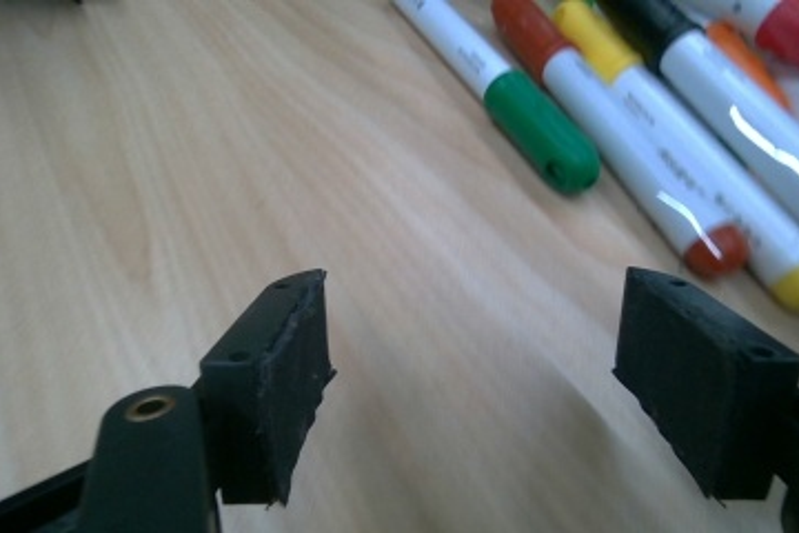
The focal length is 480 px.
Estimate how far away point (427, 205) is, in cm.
14.8
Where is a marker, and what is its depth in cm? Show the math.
Location: (529, 116)
Endpoints: (482, 102), (516, 70)
Apparent span = √((516 - 482)² + (102 - 70)²) = 47 px
Real span ≈ 1.5 cm
Distance from the camera = focal length · real span / apparent span = 480 · 1.5 / 47 = 15.3 cm
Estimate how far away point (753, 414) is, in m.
0.065
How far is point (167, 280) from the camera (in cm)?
13.4
